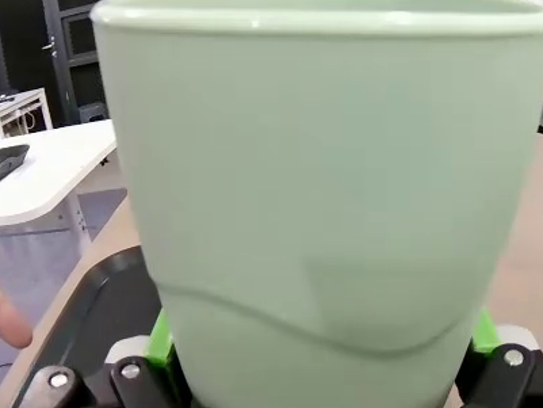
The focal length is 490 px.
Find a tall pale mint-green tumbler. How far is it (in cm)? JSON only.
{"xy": [327, 138], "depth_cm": 5.9}
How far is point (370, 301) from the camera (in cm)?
7.2
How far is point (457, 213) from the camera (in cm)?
6.9
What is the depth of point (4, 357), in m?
1.540
